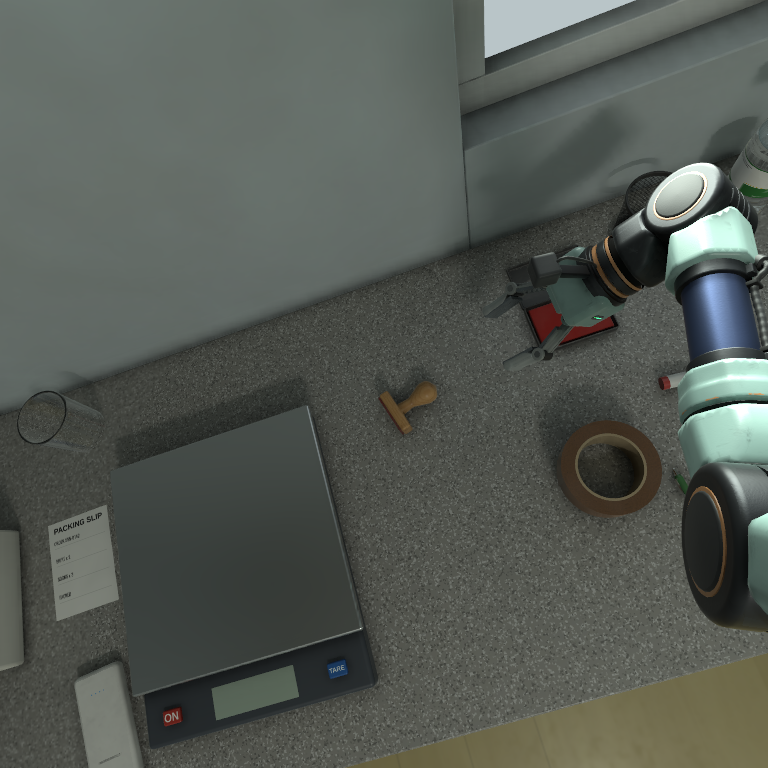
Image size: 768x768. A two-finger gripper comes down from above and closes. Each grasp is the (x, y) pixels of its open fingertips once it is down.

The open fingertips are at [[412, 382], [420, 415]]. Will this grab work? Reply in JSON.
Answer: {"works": true}

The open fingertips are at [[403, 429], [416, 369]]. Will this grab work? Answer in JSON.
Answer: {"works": false, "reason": "finger_hits_object"}

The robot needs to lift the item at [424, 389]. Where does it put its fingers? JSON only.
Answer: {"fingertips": [[385, 418], [442, 389]]}

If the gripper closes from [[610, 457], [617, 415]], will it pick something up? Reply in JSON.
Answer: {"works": true}

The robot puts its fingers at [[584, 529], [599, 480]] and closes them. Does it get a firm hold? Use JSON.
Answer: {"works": true}

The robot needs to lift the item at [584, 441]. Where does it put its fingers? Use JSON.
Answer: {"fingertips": [[602, 522], [611, 490]]}

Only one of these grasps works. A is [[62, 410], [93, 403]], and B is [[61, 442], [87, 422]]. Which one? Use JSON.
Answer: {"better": "A", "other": "finger_hits_object"}

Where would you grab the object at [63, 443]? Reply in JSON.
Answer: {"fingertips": [[59, 455], [84, 398]]}

